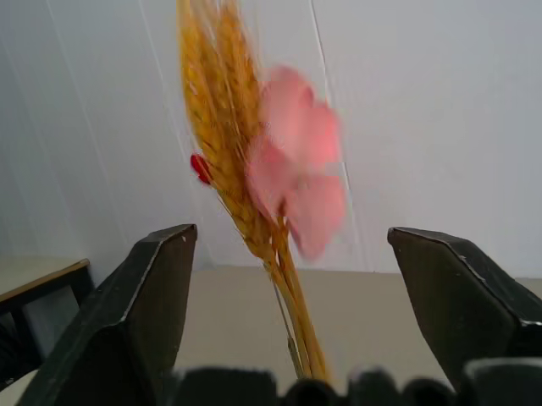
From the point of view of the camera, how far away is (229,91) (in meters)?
0.115

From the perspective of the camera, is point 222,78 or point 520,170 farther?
point 520,170

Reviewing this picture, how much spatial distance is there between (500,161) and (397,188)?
0.142 metres

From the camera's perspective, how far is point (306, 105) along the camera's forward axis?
0.129m

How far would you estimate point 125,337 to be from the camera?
0.059 m

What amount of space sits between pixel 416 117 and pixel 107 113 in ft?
2.593

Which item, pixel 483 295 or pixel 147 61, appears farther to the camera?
pixel 147 61

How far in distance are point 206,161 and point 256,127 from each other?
0.83 inches

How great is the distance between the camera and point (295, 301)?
0.426ft

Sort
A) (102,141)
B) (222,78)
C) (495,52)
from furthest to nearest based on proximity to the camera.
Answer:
(102,141) → (495,52) → (222,78)

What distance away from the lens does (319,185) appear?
132 mm

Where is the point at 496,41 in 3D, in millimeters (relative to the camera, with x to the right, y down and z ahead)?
(287, -200, 415)

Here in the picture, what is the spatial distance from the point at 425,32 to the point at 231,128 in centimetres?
46.1

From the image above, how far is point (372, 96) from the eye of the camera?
0.525 metres

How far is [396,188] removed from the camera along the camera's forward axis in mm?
540

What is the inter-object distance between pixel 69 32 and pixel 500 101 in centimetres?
100.4

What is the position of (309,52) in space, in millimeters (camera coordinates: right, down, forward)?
(71, -250, 559)

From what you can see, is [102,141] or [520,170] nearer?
[520,170]

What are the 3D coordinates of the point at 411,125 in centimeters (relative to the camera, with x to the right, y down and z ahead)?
(21.7, -11.5, 50.2)

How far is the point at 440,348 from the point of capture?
0.079m

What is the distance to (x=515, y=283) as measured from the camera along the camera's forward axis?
0.064m

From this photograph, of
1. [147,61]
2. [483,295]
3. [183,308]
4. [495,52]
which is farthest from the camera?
[147,61]

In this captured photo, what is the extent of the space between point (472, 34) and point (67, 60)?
0.991m
